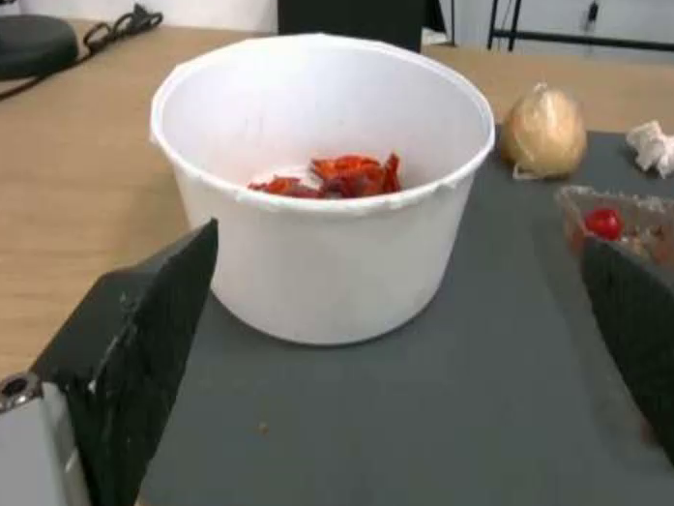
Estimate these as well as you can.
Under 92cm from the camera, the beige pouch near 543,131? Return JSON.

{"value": true}

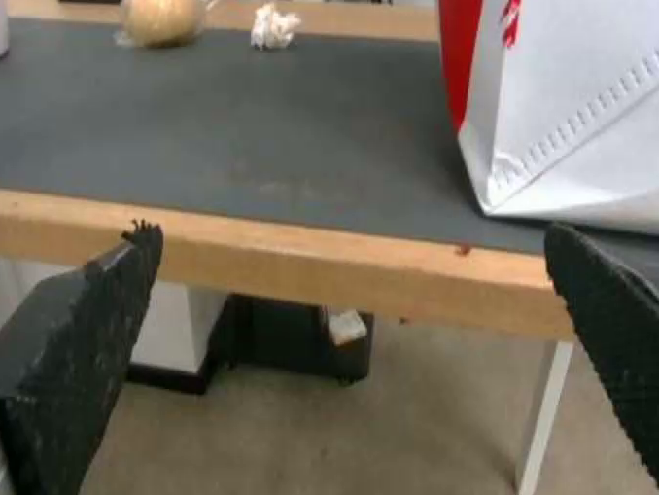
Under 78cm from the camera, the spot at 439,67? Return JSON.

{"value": true}

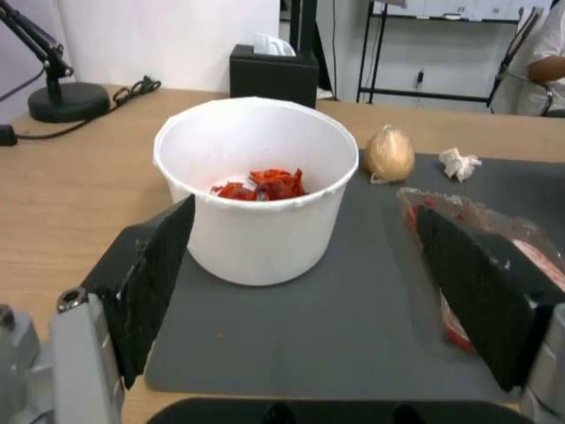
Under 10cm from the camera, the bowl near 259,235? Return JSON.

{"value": false}

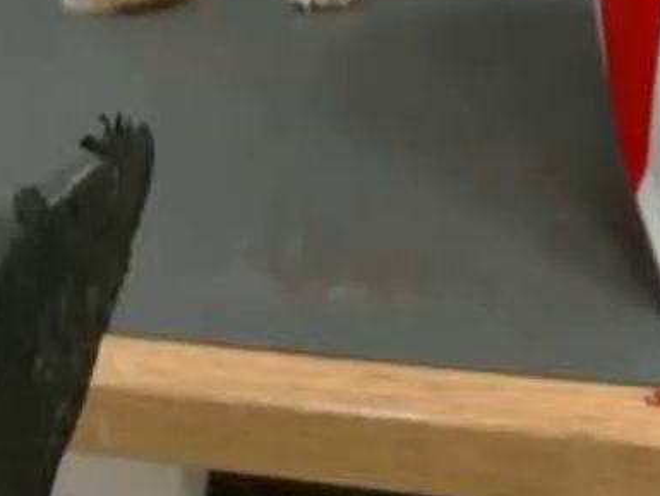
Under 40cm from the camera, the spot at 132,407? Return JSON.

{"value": true}

